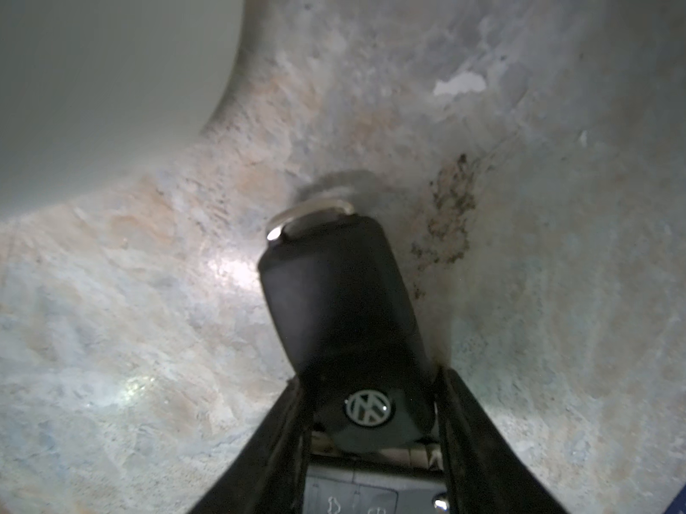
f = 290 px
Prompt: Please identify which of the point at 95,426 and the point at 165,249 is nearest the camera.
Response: The point at 165,249 sits closer.

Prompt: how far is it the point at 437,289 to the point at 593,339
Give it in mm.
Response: Roughly 53 mm in a straight line.

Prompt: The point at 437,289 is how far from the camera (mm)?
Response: Estimated at 84 mm.

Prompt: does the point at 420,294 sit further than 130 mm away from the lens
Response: No

